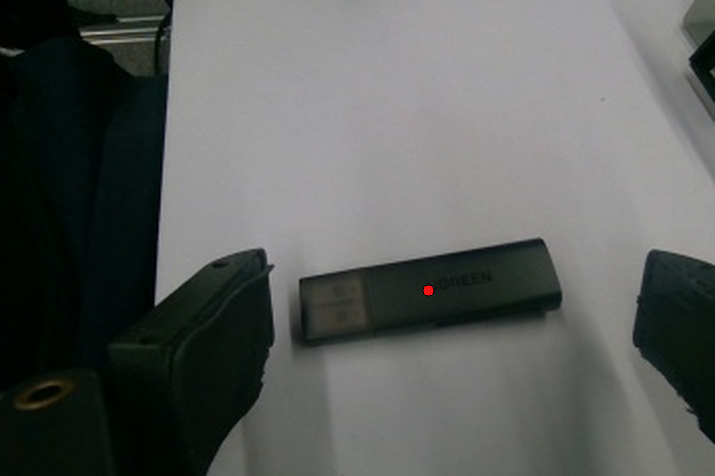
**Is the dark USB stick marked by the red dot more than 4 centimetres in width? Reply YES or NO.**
NO.

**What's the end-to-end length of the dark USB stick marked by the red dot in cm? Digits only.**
6.2

